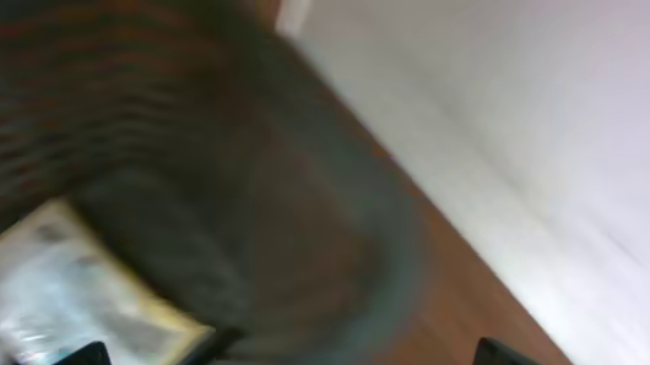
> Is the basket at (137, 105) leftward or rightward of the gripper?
Pretty sure it's left.
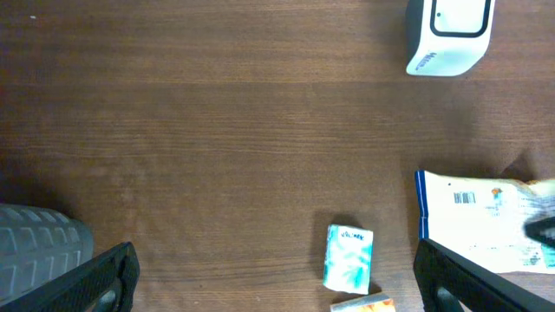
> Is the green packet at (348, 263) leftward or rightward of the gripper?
Pretty sure it's right.
